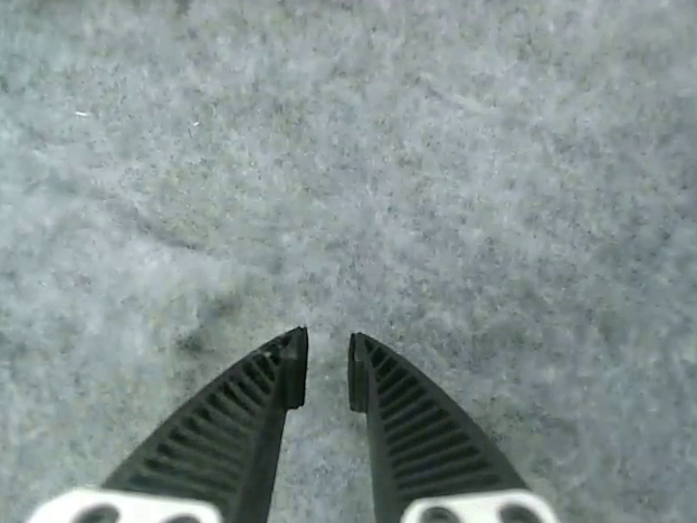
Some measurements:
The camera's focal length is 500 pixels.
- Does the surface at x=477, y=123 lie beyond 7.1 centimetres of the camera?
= Yes
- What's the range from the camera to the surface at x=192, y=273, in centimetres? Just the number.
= 15.0
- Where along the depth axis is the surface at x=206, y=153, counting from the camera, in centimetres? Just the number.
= 15.5
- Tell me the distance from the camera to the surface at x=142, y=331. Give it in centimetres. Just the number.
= 14.9
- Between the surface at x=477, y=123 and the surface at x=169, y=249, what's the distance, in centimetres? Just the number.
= 10.0
